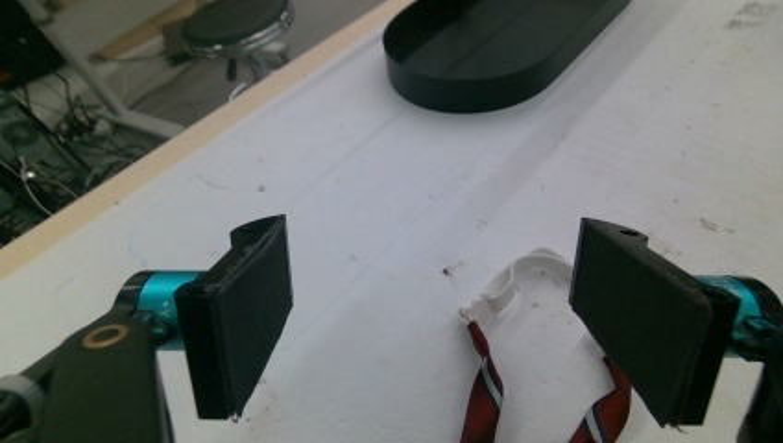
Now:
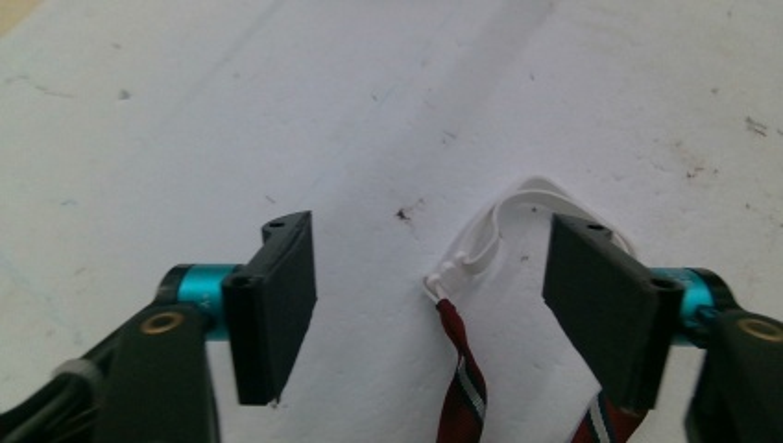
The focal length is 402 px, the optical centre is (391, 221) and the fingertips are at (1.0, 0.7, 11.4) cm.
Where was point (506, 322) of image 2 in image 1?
[521, 347]
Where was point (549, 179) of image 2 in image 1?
[553, 250]
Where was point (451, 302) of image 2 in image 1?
[478, 324]
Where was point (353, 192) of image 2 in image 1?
[412, 256]
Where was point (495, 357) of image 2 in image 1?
[510, 372]
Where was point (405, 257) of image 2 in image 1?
[447, 300]
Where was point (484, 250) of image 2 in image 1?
[504, 288]
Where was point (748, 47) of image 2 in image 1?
[698, 174]
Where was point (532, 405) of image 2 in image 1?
[540, 410]
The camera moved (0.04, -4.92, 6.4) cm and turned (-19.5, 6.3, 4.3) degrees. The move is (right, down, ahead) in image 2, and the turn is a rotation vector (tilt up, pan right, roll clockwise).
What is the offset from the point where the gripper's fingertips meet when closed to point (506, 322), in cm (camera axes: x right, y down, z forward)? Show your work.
Same point in image 1: (521, 347)
Lens distortion: small
Without the rotation = (521, 347) rotated by (19.5, -6.3, -4.3) degrees = (473, 197)
Parallax in y = 197 - 322 = -125 px
Pixels from centre = 197 - 221 = -24 px
Depth = (focal length × move down - pixels from centre × move ahead) / parallax = (402 × (-4.92) - (-24) × 6.4) / (-125) = (-1977.84 - (-153.6)) / (-125) = -1824.24 / (-125) = 14.6 cm
Right of the camera = (x - centre x) × depth / focal length = (506 - 391) × 14.6 / 402 = 4.2 cm
Down from the camera = (y - centre y) × depth / focal length = (322 - 221) × 14.6 / 402 = 3.7 cm
From the fingertips = (right, down, depth) - fingertips = (4.2, 3.7, 14.6) - (1.0, 0.7, 11.4) = (3.2, 3.0, 3.2) cm
Between the fingers? no
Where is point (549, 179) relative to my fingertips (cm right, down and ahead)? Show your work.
Same point in image 1: (553, 250)
Lens distortion: small
Without the rotation = (553, 250) rotated by (19.5, -6.3, -4.3) degrees = (505, 101)
Parallax in y = 101 - 179 = -78 px
Pixels from centre = 101 - 221 = -120 px
Depth = (focal length × move down - pixels from centre × move ahead) / parallax = (402 × (-4.92) - (-120) × 6.4) / (-78) = (-1977.84 - (-768)) / (-78) = -1209.84 / (-78) = 15.5 cm
Right of the camera = (x - centre x) × depth / focal length = (549 - 391) × 15.5 / 402 = 6.1 cm
Down from the camera = (y - centre y) × depth / focal length = (179 - 221) × 15.5 / 402 = -1.6 cm
From the fingertips = (right, down, depth) - fingertips = (6.1, -1.6, 15.5) - (1.0, 0.7, 11.4) = (5.1, -2.3, 4.1) cm
Between the fingers? no
